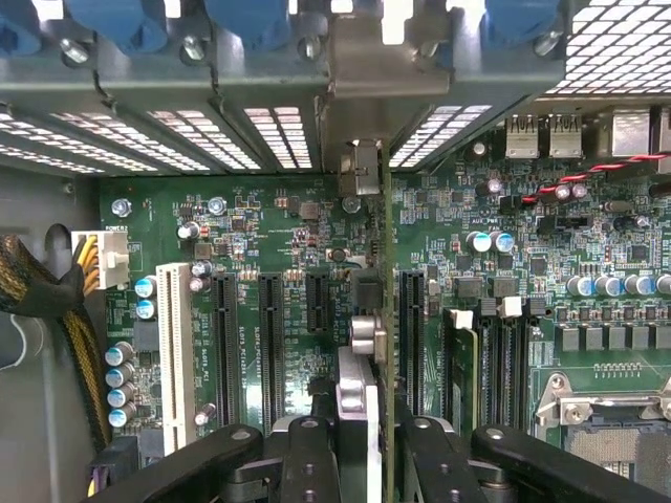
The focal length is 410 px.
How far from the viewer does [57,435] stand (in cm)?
16.1

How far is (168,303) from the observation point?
0.559ft

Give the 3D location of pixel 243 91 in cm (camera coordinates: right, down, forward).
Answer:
(-1.7, -3.1, 7.6)

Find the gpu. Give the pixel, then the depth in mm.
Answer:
(384, 346), 116 mm

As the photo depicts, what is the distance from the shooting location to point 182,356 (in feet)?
0.567

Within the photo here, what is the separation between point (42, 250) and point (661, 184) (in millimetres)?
257

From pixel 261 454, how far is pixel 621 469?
184 millimetres

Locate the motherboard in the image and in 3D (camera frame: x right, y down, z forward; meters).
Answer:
(262, 262), at (-0.032, 0.003, 0.182)

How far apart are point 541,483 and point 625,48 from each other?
4.33 inches

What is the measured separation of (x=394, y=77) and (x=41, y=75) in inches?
2.42

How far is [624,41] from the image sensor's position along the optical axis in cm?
10.4

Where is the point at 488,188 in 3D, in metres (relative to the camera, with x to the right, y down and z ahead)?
(0.064, -0.029, 0.172)

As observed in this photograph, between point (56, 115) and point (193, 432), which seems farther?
point (193, 432)

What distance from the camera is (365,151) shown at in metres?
0.108

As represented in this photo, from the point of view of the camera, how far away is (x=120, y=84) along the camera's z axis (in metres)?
0.072

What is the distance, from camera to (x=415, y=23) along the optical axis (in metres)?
0.069

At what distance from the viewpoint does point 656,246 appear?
0.184 meters

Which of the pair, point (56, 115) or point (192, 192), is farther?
point (192, 192)
